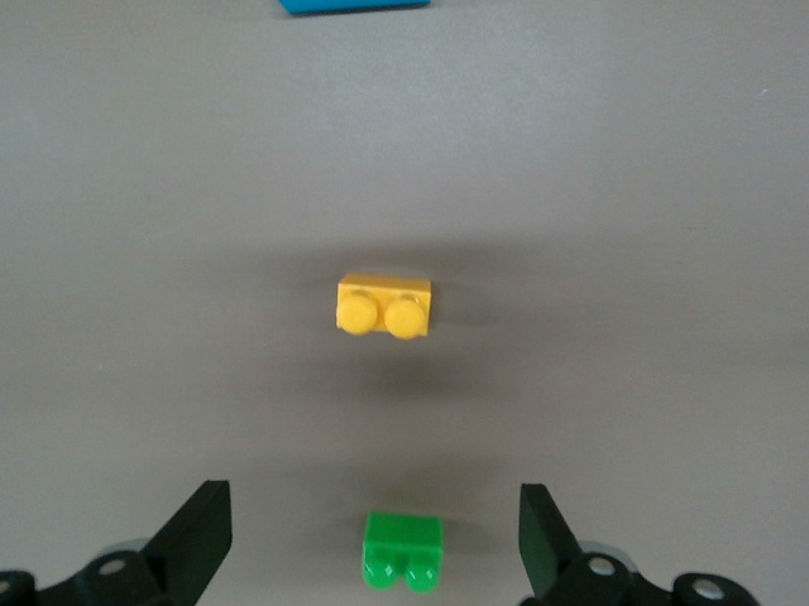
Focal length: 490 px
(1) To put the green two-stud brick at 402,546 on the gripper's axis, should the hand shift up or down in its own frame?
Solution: down
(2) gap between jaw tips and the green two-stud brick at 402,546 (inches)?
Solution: 10.1
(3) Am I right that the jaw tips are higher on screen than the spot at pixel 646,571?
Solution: yes
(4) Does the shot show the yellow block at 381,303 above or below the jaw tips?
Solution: above
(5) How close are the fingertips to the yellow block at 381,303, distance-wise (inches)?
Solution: 7.0
